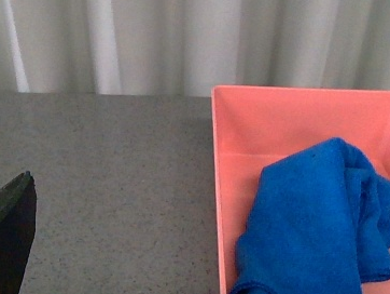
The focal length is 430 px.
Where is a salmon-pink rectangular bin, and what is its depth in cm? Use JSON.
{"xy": [311, 112], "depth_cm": 56.1}
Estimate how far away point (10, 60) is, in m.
0.761
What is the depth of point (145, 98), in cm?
75.3
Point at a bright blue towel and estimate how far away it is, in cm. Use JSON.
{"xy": [311, 242], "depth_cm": 39.0}
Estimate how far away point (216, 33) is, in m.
0.694
